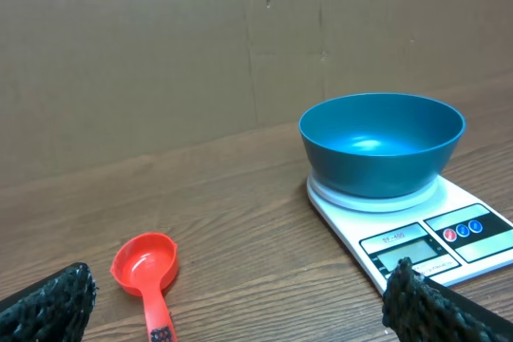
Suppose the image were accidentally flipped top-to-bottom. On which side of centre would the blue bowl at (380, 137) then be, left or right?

right

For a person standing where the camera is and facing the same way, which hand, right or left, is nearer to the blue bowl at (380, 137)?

right

